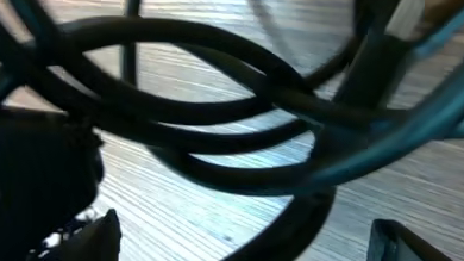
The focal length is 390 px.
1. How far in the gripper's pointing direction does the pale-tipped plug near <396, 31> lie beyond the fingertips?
Approximately 3.4 centimeters.
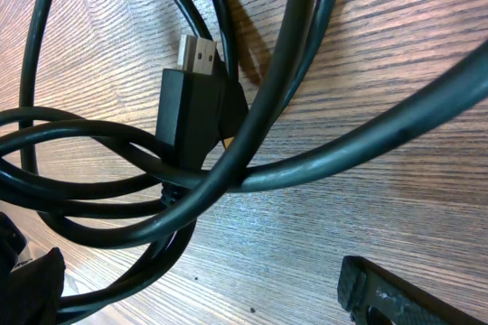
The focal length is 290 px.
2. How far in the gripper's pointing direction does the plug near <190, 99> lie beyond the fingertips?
Approximately 1.7 centimeters.
